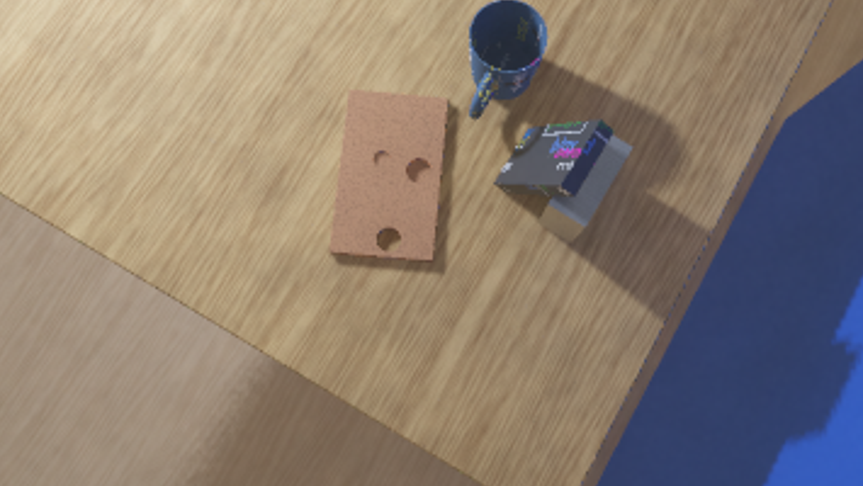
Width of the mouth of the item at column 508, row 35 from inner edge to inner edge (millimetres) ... 73
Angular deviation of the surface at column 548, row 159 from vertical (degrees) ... 25
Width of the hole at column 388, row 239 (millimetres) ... 25
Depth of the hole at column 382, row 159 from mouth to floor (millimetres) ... 4
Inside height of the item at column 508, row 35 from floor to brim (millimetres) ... 92
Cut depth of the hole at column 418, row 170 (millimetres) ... 9
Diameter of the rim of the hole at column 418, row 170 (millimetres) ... 26
